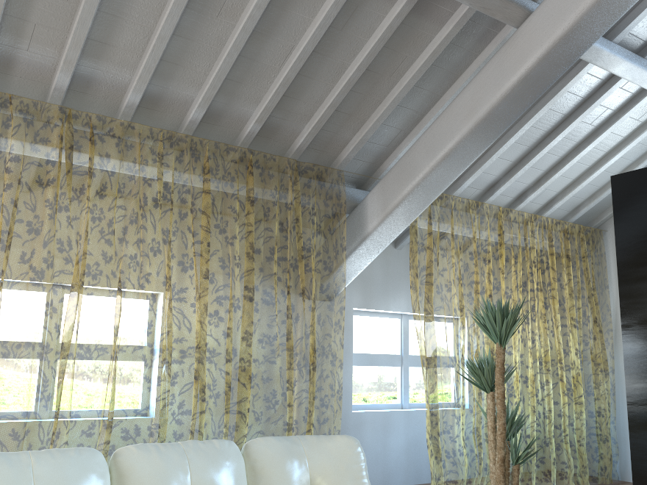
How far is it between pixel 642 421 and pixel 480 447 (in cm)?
1135

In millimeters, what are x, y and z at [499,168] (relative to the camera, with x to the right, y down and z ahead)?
(1581, -663, 5803)

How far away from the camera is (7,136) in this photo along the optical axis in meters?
8.87

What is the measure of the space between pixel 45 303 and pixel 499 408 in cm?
652

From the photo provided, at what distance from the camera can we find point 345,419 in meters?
5.81

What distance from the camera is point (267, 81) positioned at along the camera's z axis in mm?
4330

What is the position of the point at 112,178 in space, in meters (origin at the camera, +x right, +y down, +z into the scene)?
(-3.12, -0.95, 9.73)

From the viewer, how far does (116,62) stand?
12.9 ft

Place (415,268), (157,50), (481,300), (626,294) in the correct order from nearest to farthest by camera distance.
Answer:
(157,50)
(626,294)
(481,300)
(415,268)

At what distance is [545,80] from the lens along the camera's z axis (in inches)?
161

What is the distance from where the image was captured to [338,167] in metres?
5.16

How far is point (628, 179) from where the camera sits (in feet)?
16.5

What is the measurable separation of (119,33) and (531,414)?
49.8 feet

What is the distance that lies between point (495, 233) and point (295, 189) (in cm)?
520

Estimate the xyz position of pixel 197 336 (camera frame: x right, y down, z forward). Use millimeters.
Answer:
(-2468, 1850, 12886)

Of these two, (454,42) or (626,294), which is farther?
(626,294)

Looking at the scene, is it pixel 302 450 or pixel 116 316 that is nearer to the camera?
pixel 302 450

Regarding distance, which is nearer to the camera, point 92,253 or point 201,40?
point 201,40

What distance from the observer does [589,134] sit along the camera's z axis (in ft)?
18.7

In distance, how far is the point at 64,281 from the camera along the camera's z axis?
923 cm

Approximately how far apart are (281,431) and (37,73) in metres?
6.98

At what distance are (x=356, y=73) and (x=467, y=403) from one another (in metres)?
8.59

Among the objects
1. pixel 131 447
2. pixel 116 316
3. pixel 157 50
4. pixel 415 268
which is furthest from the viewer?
pixel 116 316
